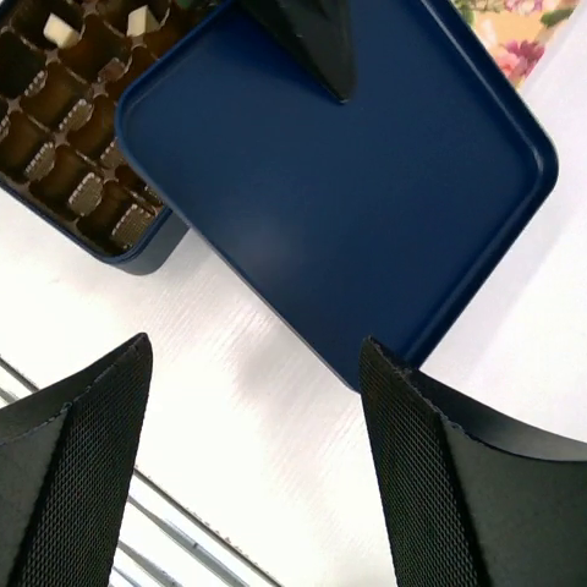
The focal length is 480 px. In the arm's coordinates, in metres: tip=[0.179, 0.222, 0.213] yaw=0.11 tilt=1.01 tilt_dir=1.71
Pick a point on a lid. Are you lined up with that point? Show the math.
Lid: pixel (365, 213)
Where the gripper would land if it went straight down: (271, 355)
Error right in the image ≈ 0.049 m
Error up in the image ≈ 0.069 m
Image right, in the arm's axes = (cos(yaw), sin(yaw)) = (cos(0.11), sin(0.11)) = (0.994, 0.110)
Image up, in the arm's axes = (-sin(yaw), cos(yaw)) = (-0.110, 0.994)
Move = error right * image right + error up * image up = 0.049 * (0.994, 0.110) + 0.069 * (-0.110, 0.994) = (0.041, 0.074) m
Goal = tip + move = (0.179, 0.222) + (0.041, 0.074) = (0.220, 0.296) m
Distance to move = sqrt(0.041^2 + 0.074^2) = 0.085 m
Lined up (within 0.02 m)? 0.085 >= 0.02, so no
